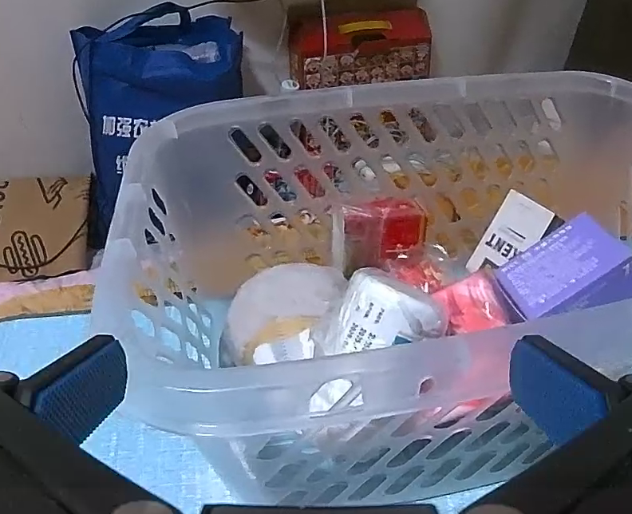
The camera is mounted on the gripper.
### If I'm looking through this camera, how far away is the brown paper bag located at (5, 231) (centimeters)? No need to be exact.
Close to 88 cm.

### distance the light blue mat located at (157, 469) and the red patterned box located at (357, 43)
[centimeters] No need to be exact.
Somewhere around 85 cm.

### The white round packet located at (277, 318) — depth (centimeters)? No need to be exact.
Somewhere near 26 cm.

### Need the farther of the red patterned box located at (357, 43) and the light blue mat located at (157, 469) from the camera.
That's the red patterned box.

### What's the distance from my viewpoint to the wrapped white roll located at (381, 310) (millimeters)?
It's 214 mm away.

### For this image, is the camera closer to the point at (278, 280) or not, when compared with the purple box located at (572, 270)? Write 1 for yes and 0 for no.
0

